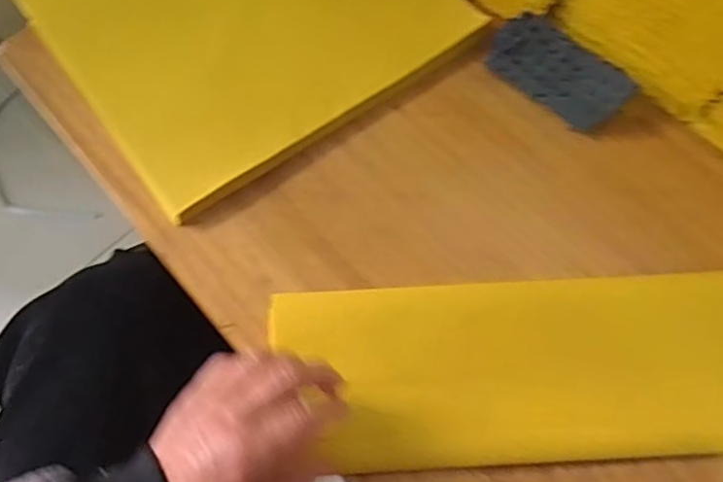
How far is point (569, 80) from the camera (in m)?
0.469
